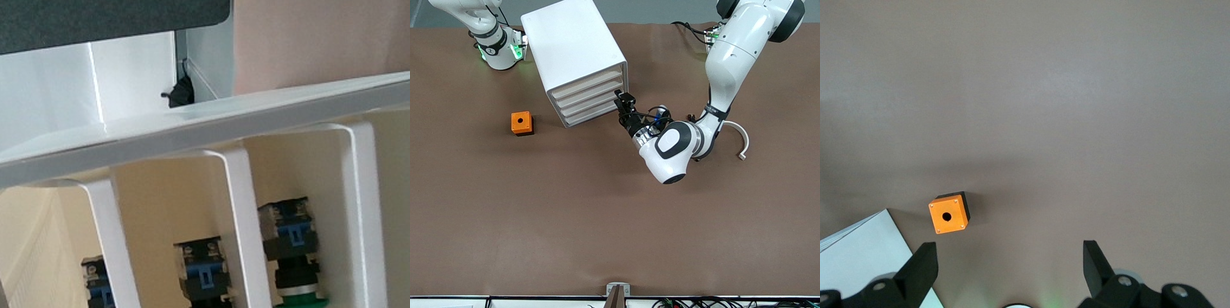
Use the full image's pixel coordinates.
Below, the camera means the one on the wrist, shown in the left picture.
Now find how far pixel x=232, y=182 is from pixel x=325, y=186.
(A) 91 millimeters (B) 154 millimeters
A

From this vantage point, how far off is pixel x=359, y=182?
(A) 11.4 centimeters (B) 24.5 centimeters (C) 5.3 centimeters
B

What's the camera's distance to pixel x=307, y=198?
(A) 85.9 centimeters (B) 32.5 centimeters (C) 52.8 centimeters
B

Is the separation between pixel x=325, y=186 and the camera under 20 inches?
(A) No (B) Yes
B

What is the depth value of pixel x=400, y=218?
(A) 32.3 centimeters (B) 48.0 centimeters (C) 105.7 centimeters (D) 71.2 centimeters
A

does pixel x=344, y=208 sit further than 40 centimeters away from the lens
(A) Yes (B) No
B

